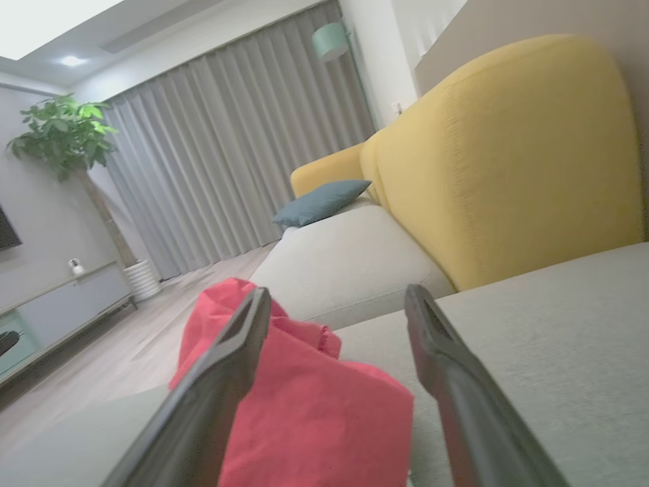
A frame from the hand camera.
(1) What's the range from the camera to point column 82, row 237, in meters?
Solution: 3.18 meters, roughly.
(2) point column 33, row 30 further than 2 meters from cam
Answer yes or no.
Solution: Yes.
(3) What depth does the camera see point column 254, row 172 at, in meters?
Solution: It's roughly 3.78 meters from the lens.
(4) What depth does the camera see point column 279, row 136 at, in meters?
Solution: Its depth is about 3.69 meters.
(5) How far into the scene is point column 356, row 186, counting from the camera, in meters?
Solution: Approximately 1.82 meters.
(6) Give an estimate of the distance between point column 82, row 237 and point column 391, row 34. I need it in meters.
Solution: Roughly 3.14 meters.
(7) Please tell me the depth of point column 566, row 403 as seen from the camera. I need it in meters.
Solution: Around 0.22 meters.
